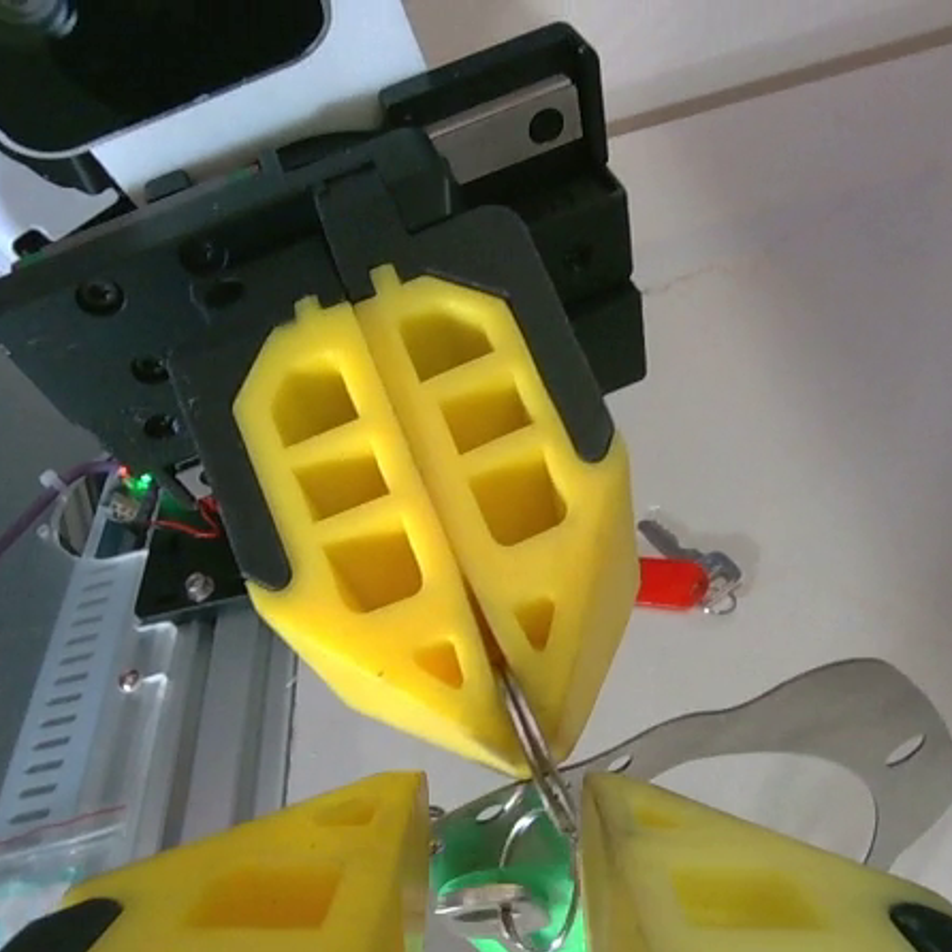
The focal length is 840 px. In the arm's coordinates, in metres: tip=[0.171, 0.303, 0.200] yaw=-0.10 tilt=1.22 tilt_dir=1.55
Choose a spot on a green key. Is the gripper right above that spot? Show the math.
Green key: at (509, 884)
Where the gripper would land: (544, 886)
Error right in the picture ≈ -0.005 m
Error up in the picture ≈ 0.000 m
Picture right, in the arm's axes = (cos(yaw), sin(yaw)) = (cos(-0.10), sin(-0.10)) = (0.995, -0.100)
Picture up, in the arm's axes = (-sin(yaw), cos(yaw)) = (0.100, 0.995)
Move = error right * picture right + error up * picture up = -0.005 * (0.995, -0.100) + 0.000 * (0.100, 0.995) = (-0.005, 0.001) m
New position = tip + move = (0.171, 0.303) + (-0.005, 0.001) = (0.166, 0.304) m
Distance to move = sqrt((-0.005)^2 + 0.001^2) = 0.005 m
Lined up (within 0.02 m)? 0.005 < 0.02, so yes
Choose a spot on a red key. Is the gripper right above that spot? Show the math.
Red key: at (667, 583)
Where the gripper would land: (544, 886)
Error right in the picture ≈ 0.026 m
Error up in the picture ≈ 0.166 m
Picture right, in the arm's axes = (cos(yaw), sin(yaw)) = (cos(-0.10), sin(-0.10)) = (0.995, -0.100)
Picture up, in the arm's axes = (-sin(yaw), cos(yaw)) = (0.100, 0.995)
Move = error right * picture right + error up * picture up = 0.026 * (0.995, -0.100) + 0.166 * (0.100, 0.995) = (0.042, 0.163) m
New position = tip + move = (0.171, 0.303) + (0.042, 0.163) = (0.213, 0.466) m
Distance to move = sqrt(0.042^2 + 0.163^2) = 0.168 m
Lined up (within 0.02 m)? 0.168 >= 0.02, so no
